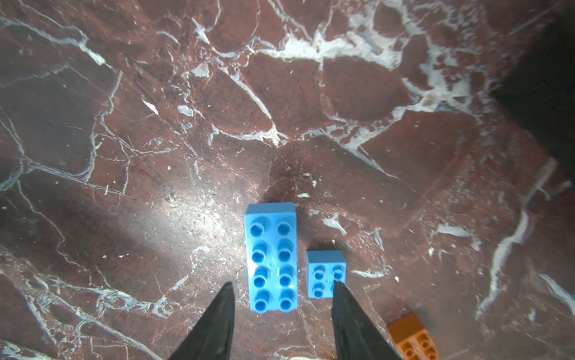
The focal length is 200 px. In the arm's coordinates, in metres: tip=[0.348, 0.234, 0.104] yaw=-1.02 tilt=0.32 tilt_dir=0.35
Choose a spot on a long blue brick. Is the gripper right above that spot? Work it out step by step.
Long blue brick: at (271, 258)
Spot straight below the gripper: (281, 258)
Gap right in the image: about -0.006 m
Gap up in the image: about -0.002 m
Image right, in the arm's axes = (cos(yaw), sin(yaw)) = (cos(-1.02), sin(-1.02)) = (0.523, -0.852)
Image up, in the arm's axes = (-sin(yaw), cos(yaw)) = (0.852, 0.523)
Move = gap right * image right + gap up * image up = -0.006 * (0.523, -0.852) + (-0.002) * (0.852, 0.523) = (-0.005, 0.004) m
Target = tip + move = (0.348, 0.234) + (-0.005, 0.004) = (0.343, 0.238) m
Length of the move = sqrt((-0.005)^2 + 0.004^2) = 0.006 m
Lined up (within 0.02 m)? 0.006 < 0.02, so yes
